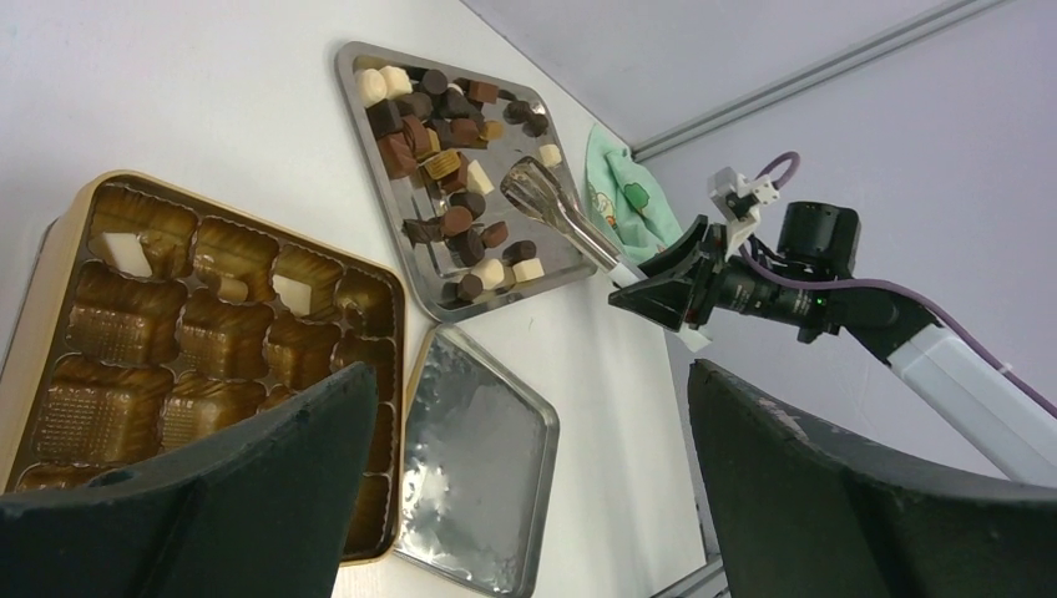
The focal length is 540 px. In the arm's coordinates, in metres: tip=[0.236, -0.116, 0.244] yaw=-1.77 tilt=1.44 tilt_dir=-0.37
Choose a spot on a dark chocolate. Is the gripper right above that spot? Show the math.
Dark chocolate: at (383, 112)
Going straight down, the gripper lands at: (174, 464)
Offset right in the image ~ 0.071 m
Offset up in the image ~ 0.295 m
Image right, in the arm's axes = (cos(yaw), sin(yaw)) = (cos(-1.77), sin(-1.77)) = (-0.198, -0.980)
Image up, in the arm's axes = (-sin(yaw), cos(yaw)) = (0.980, -0.198)
Move = offset right * image right + offset up * image up = 0.071 * (-0.198, -0.980) + 0.295 * (0.980, -0.198) = (0.275, -0.128) m
Target = tip + move = (0.236, -0.116) + (0.275, -0.128) = (0.511, -0.244) m
Distance to move = sqrt(0.275**2 + (-0.128)**2) = 0.303 m
Lined up (within 0.02 m)? 0.303 >= 0.02, so no
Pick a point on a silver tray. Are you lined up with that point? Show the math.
Silver tray: at (434, 268)
Going straight down, the gripper lands at: (174, 464)
Offset right in the image ~ 0.161 m
Offset up in the image ~ 0.193 m
Image right, in the arm's axes = (cos(yaw), sin(yaw)) = (cos(-1.77), sin(-1.77)) = (-0.198, -0.980)
Image up, in the arm's axes = (-sin(yaw), cos(yaw)) = (0.980, -0.198)
Move = offset right * image right + offset up * image up = 0.161 * (-0.198, -0.980) + 0.193 * (0.980, -0.198) = (0.157, -0.196) m
Target = tip + move = (0.236, -0.116) + (0.157, -0.196) = (0.393, -0.312) m
Distance to move = sqrt(0.157**2 + (-0.196)**2) = 0.251 m
Lined up (within 0.02 m)? 0.251 >= 0.02, so no
